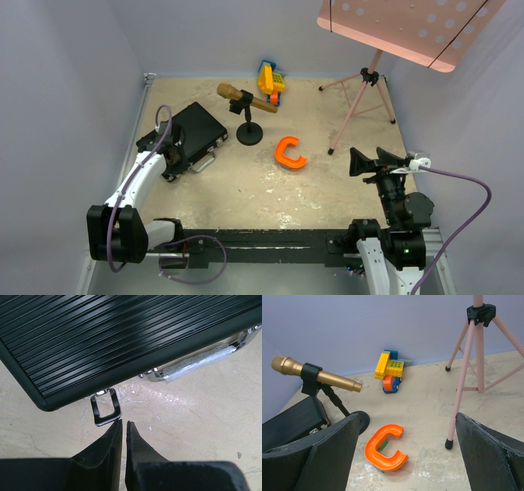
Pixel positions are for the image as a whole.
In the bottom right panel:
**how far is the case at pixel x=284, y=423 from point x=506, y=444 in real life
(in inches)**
About 29.8 inches apart.

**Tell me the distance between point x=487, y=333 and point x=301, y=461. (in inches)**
Straight line: 29.1 inches.

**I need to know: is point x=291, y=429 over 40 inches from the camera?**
No.

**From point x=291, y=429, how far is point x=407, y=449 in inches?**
Estimated: 16.4 inches.

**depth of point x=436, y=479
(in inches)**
Close to 15.9 inches.

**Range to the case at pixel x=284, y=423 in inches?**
The depth is 26.8 inches.

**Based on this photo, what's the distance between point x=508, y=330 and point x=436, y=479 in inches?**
14.4 inches

